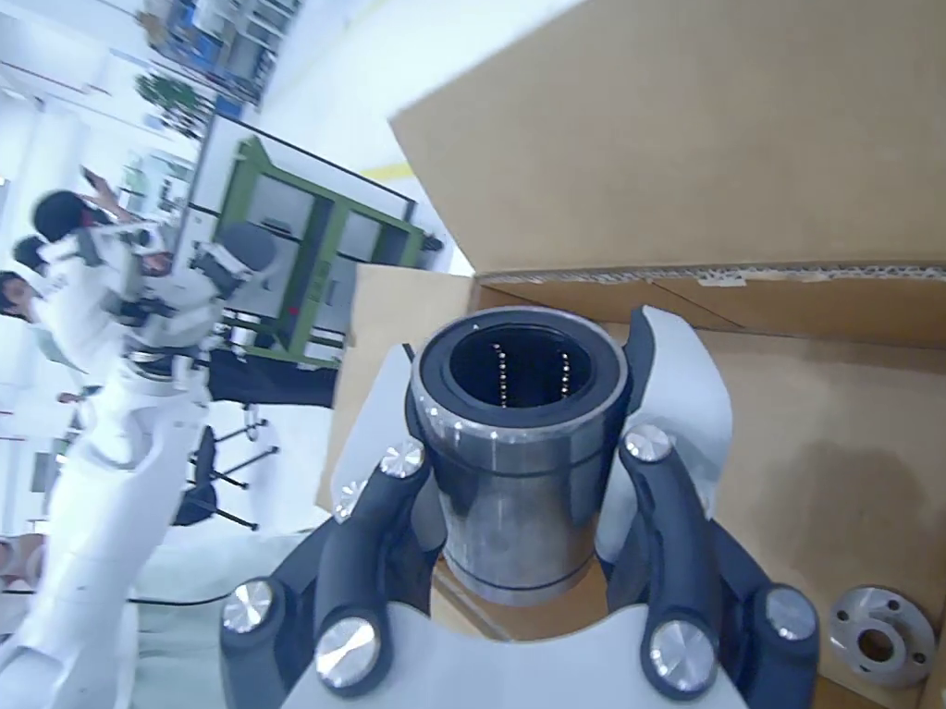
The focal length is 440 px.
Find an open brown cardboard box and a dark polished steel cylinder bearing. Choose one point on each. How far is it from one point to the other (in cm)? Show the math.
Open brown cardboard box: at (791, 154), depth ≈ 14.5 cm
Dark polished steel cylinder bearing: at (512, 471), depth ≈ 9.2 cm
Offset across the image ≈ 13.0 cm
Depth offset = 14.5 − 9.2 = 5.3 cm
Total distance = √(offset across the image² + depth offset²) = √(13.0² + 5.3²) = 14.0 cm
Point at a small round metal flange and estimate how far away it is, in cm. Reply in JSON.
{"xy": [879, 638], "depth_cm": 24.5}
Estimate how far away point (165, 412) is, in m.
0.413
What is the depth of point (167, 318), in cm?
36.0
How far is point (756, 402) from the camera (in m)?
0.323
